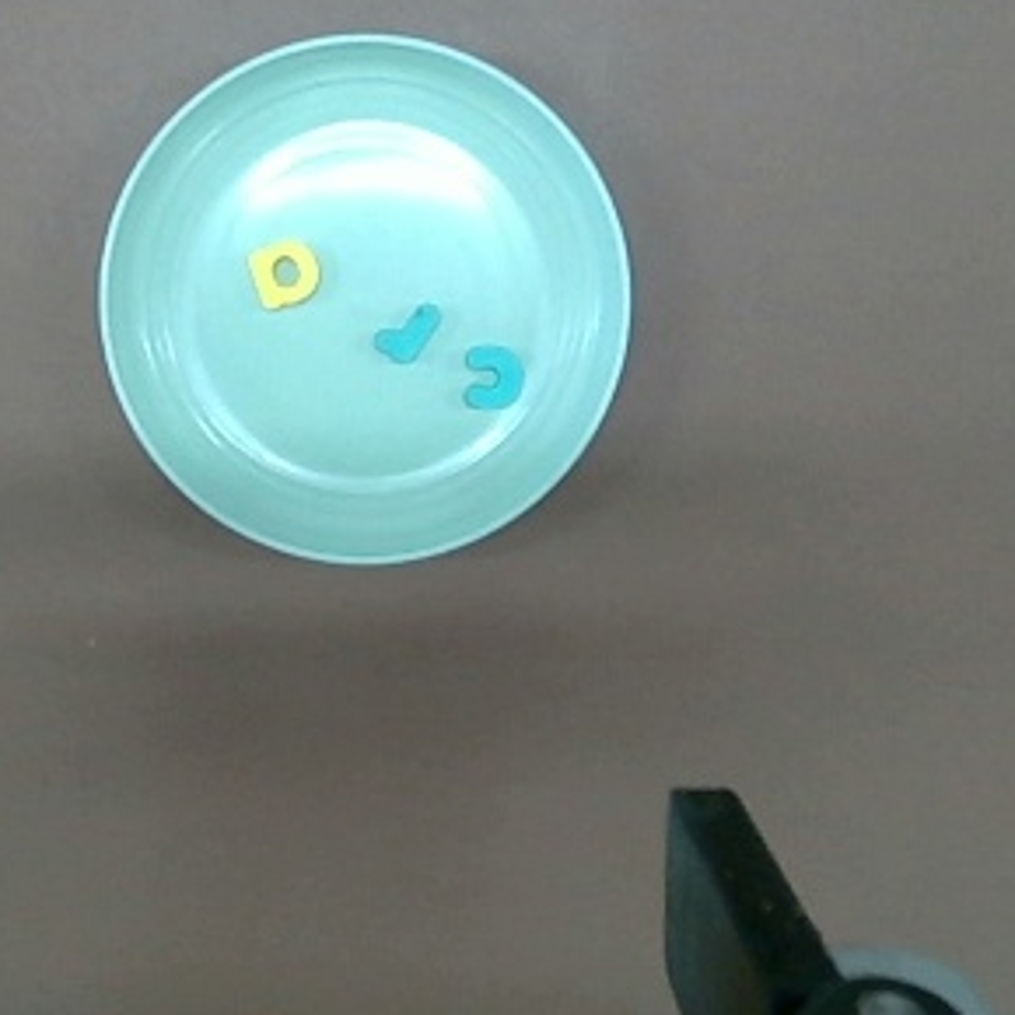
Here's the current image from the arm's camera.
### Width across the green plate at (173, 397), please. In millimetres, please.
Approx. 198mm.

